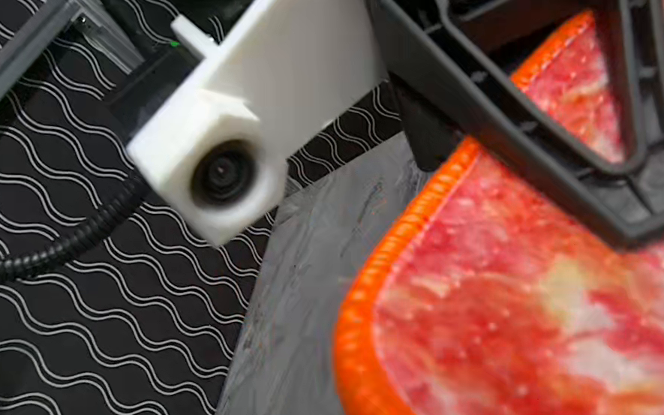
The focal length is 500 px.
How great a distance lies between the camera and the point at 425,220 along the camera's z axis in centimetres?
9.0

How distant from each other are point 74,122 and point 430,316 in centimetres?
71.4

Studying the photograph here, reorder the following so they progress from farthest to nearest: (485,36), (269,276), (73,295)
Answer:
(269,276), (73,295), (485,36)

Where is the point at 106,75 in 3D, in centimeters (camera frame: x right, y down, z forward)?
(-31.0, -16.6, 75.7)

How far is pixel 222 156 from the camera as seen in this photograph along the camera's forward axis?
0.416ft

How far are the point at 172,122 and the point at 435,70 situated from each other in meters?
0.062

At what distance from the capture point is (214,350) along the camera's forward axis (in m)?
0.685

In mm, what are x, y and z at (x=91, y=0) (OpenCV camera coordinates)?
(-321, -256, 747)

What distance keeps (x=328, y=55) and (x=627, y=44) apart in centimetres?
7.1

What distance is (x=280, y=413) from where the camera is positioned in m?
0.549

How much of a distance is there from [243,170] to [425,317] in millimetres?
69

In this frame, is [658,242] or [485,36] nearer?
[658,242]

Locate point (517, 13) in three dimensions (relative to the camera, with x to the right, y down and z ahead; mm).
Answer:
(42, -40, 114)

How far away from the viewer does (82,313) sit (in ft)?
1.933

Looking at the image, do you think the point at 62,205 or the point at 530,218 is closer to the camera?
the point at 530,218

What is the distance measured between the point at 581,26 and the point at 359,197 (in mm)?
599

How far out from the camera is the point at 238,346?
0.695 m

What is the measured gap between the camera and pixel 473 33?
0.378 feet

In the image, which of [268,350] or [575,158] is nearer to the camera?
[575,158]

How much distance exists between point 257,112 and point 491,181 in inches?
2.55

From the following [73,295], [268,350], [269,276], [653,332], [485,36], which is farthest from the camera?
[269,276]

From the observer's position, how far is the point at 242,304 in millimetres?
750

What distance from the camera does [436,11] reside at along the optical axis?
0.115 metres
